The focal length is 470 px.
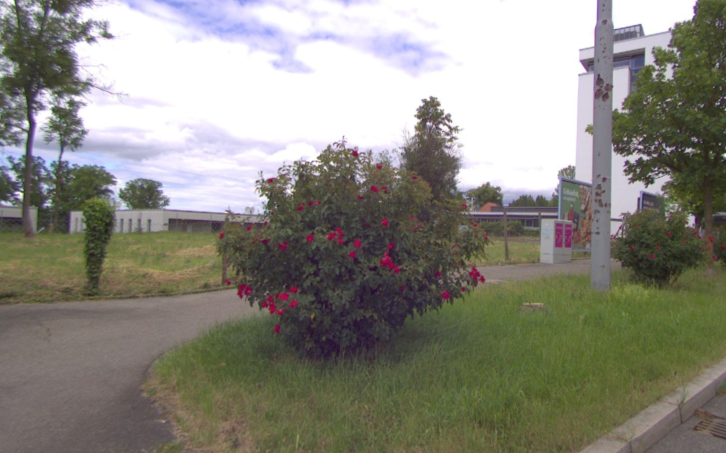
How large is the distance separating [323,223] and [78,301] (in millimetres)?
5217

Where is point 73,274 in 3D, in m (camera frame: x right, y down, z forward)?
(-5.56, 0.87, 9.05)

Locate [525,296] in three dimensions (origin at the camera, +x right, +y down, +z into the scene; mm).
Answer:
(2420, 997, 6981)

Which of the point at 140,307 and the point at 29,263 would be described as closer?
the point at 140,307

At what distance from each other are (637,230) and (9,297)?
38.4 feet

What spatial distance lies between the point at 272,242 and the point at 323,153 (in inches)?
34.0

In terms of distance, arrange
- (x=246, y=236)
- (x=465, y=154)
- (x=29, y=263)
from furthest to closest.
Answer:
(x=465, y=154), (x=29, y=263), (x=246, y=236)

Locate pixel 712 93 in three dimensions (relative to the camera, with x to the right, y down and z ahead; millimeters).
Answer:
(9502, -3482, 12706)

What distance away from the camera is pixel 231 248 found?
4.23 metres

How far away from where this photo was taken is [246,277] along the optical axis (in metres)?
4.71

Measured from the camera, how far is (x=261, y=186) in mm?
4105

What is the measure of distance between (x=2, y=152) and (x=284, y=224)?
1156 inches

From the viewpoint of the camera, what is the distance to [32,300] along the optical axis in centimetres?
714

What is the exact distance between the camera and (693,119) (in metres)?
11.7

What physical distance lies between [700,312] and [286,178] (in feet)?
20.5

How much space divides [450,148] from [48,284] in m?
48.0

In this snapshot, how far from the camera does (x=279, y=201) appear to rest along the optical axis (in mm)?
4114

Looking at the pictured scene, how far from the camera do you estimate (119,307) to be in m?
7.16

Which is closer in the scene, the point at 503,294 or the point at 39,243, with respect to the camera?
the point at 503,294

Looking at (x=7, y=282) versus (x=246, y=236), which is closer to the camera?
(x=246, y=236)

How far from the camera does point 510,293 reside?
7.65 metres

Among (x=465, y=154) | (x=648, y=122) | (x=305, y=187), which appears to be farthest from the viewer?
(x=465, y=154)

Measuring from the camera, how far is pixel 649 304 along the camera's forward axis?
297 inches
